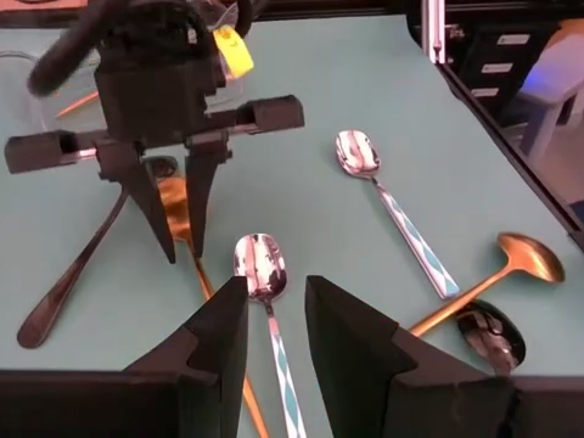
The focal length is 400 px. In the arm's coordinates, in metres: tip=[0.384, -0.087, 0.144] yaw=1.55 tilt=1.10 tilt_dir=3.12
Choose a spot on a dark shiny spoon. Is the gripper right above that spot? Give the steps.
Dark shiny spoon: at (487, 329)
Where the gripper would land: below the picture
Error right in the picture ~ 0.151 m
Error up in the picture ~ 0.062 m
Picture right, in the arm's axes = (cos(yaw), sin(yaw)) = (cos(1.55), sin(1.55)) = (0.021, 1.000)
Picture up, in the arm's axes = (-sin(yaw), cos(yaw)) = (-1.000, 0.021)
Move = error right * picture right + error up * picture up = 0.151 * (0.021, 1.000) + 0.062 * (-1.000, 0.021) = (-0.059, 0.152) m
Target = tip + move = (0.384, -0.087) + (-0.059, 0.152) = (0.325, 0.065) m
Distance to move = sqrt((-0.059)**2 + 0.152**2) = 0.163 m
Lined up (within 0.02 m)? 0.163 >= 0.02, so no
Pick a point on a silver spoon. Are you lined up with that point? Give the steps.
Silver spoon: at (358, 156)
Where the gripper would land: below the picture
Error right in the picture ~ 0.097 m
Error up in the picture ~ 0.227 m
Picture right, in the arm's axes = (cos(yaw), sin(yaw)) = (cos(1.55), sin(1.55)) = (0.021, 1.000)
Picture up, in the arm's axes = (-sin(yaw), cos(yaw)) = (-1.000, 0.021)
Move = error right * picture right + error up * picture up = 0.097 * (0.021, 1.000) + 0.227 * (-1.000, 0.021) = (-0.225, 0.102) m
Target = tip + move = (0.384, -0.087) + (-0.225, 0.102) = (0.159, 0.015) m
Distance to move = sqrt((-0.225)**2 + 0.102**2) = 0.247 m
Lined up (within 0.02 m)? 0.247 >= 0.02, so no
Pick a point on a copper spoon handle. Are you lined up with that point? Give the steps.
Copper spoon handle: at (38, 323)
Where the gripper would land: below the picture
Error right in the picture ~ -0.145 m
Error up in the picture ~ 0.069 m
Picture right, in the arm's axes = (cos(yaw), sin(yaw)) = (cos(1.55), sin(1.55)) = (0.021, 1.000)
Picture up, in the arm's axes = (-sin(yaw), cos(yaw)) = (-1.000, 0.021)
Move = error right * picture right + error up * picture up = -0.145 * (0.021, 1.000) + 0.069 * (-1.000, 0.021) = (-0.072, -0.144) m
Target = tip + move = (0.384, -0.087) + (-0.072, -0.144) = (0.312, -0.231) m
Distance to move = sqrt((-0.072)**2 + (-0.144)**2) = 0.161 m
Lined up (within 0.02 m)? 0.161 >= 0.02, so no
